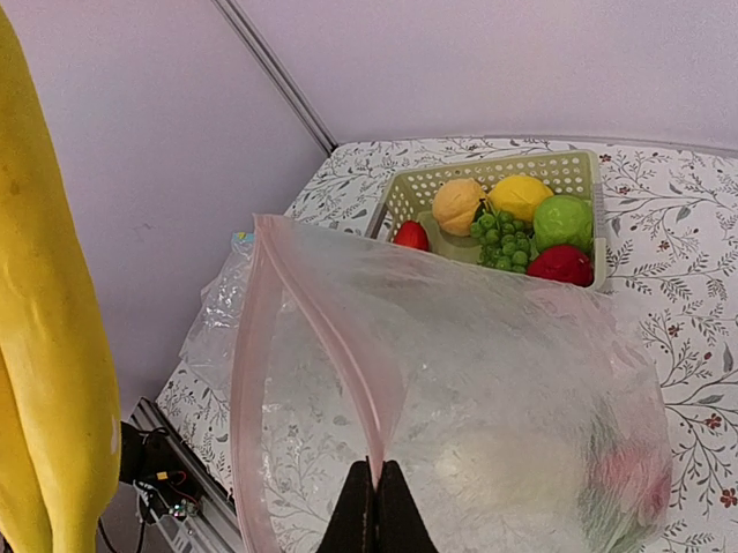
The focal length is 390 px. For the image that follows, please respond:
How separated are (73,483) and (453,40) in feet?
2.201

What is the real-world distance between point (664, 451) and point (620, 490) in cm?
6.3

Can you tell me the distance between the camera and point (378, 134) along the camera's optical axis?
835mm

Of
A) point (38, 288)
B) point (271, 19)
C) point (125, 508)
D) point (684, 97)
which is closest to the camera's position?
point (38, 288)

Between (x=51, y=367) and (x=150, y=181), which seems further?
(x=150, y=181)

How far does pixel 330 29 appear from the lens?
636 millimetres

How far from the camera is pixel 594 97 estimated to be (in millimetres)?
486

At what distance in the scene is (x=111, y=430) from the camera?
9.1cm

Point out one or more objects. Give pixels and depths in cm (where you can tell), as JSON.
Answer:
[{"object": "green fruit", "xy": [563, 217], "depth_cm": 39.5}, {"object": "pink zipper strip", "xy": [328, 345]}, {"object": "lemon", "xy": [522, 196], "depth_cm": 45.3}, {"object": "green basket", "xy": [496, 173], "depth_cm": 50.0}]

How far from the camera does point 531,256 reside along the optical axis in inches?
16.73

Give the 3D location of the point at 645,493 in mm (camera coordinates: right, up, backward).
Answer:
(225, -177, -232)

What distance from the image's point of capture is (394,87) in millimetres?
691

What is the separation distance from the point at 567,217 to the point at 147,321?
737 mm

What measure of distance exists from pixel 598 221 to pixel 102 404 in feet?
1.371

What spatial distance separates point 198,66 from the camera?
0.671 m

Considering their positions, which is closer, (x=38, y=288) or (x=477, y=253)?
(x=38, y=288)

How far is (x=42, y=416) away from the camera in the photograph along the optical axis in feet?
0.257

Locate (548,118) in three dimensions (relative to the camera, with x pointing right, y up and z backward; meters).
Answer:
(0.295, 0.261, -0.569)
